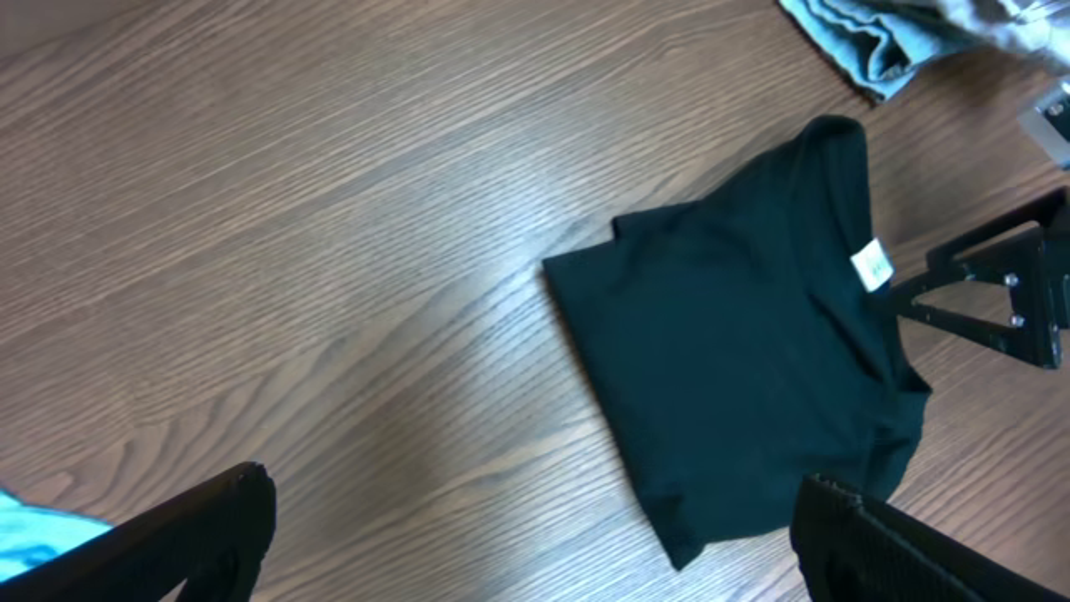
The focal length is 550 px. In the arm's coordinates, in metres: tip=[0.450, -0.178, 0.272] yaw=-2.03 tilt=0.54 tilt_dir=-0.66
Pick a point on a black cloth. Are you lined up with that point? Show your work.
Black cloth: pixel (759, 390)
Going straight down, the gripper lands at: (487, 378)
Error right in the picture ≈ 0.169 m
Error up in the picture ≈ -0.004 m
Picture right, in the arm's axes = (cos(yaw), sin(yaw)) = (cos(-2.03), sin(-2.03)) = (-0.443, -0.896)
Picture up, in the arm's axes = (-sin(yaw), cos(yaw)) = (0.896, -0.443)
Move = error right × picture right + error up × picture up = 0.169 × (-0.443, -0.896) + (-0.004) × (0.896, -0.443) = (-0.078, -0.150) m
Goal = tip + move = (0.450, -0.178) + (-0.078, -0.150) = (0.372, -0.328) m
Distance to move = √((-0.078)² + (-0.150)²) = 0.169 m
Lined up (within 0.02 m)? 0.169 ≥ 0.02, so no
